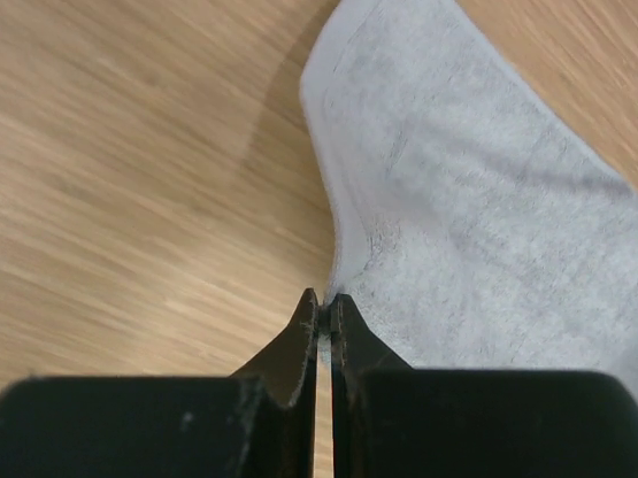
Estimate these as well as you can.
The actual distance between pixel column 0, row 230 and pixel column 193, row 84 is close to five inches.
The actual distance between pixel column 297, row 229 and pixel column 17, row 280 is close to six inches.
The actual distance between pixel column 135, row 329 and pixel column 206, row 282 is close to two inches.
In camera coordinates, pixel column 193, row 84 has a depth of nine inches.
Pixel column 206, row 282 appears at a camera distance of ten inches.
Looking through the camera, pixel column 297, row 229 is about eleven inches away.
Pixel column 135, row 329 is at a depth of ten inches.
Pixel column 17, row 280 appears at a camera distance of nine inches.
